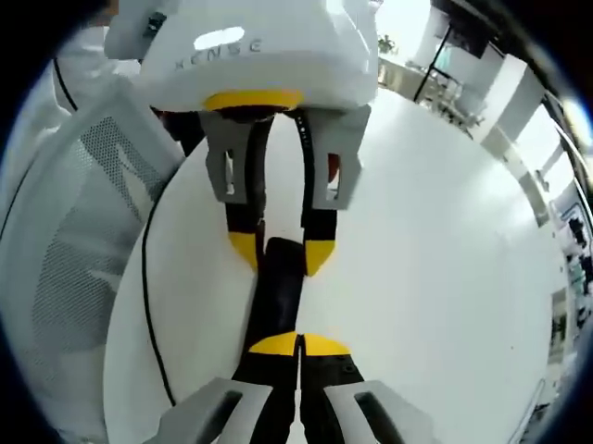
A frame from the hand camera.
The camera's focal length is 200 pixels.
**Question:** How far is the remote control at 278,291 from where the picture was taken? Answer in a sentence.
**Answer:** The distance from the camera to the remote control at 278,291 is 154 mm.

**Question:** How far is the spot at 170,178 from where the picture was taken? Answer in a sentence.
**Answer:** The distance from the camera to the spot at 170,178 is 219 mm.

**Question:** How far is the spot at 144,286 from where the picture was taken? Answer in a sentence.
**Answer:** The distance from the camera to the spot at 144,286 is 152 mm.

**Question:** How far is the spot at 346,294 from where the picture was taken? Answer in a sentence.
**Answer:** The distance from the camera to the spot at 346,294 is 175 mm.

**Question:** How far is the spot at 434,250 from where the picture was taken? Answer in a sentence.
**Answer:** The distance from the camera to the spot at 434,250 is 204 mm.

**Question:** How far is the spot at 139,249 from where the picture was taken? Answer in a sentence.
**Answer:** The distance from the camera to the spot at 139,249 is 166 mm.

